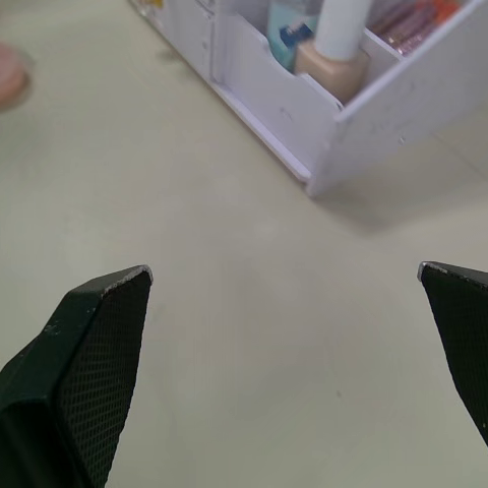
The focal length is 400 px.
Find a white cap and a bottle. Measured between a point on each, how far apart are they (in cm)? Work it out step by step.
White cap: pixel (340, 29), depth ≈ 20.1 cm
Bottle: pixel (333, 58), depth ≈ 21.2 cm
Difference in the image plane ≈ 0.9 cm
Depth difference = 21.2 - 20.1 = 1.1 cm
Distance = √(difference in the image plane² + depth difference²) = √(0.9² + 1.1²) = 1.4 cm
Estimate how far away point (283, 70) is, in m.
0.229
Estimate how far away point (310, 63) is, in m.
0.222
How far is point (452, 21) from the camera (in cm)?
19.7
